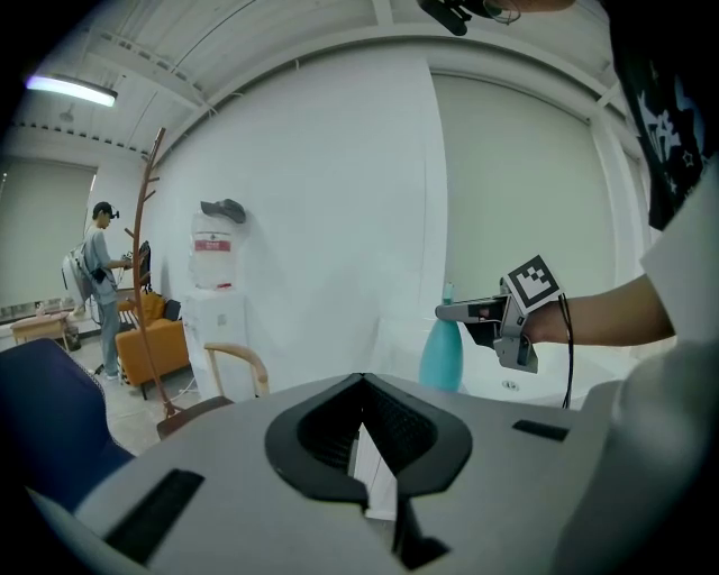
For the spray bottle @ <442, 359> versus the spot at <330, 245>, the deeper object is the spot at <330, 245>.
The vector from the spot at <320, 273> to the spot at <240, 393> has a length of 34 in.
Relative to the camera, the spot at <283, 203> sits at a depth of 33 in.
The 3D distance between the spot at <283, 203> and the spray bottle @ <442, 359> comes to 39 in.
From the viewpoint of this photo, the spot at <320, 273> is 32 in away.
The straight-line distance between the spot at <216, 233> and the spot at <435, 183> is 44 in.
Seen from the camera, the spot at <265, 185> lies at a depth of 34 in.
